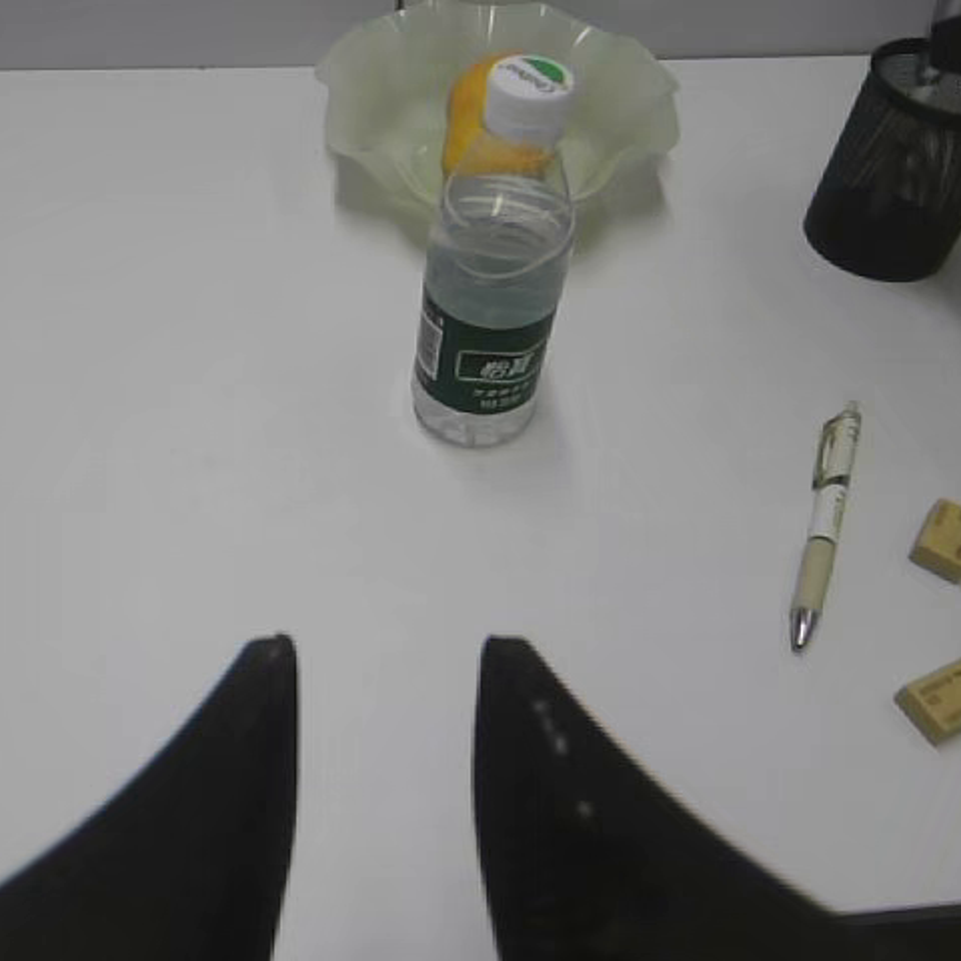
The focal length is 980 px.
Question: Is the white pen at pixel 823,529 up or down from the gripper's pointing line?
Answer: Down.

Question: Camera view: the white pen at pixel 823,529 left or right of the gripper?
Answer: Right.

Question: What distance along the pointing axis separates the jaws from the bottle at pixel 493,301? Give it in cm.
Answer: 28.5 cm.

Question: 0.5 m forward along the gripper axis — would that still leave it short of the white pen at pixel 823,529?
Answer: No.

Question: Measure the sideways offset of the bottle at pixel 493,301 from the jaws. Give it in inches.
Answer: Right by 1.9 in.

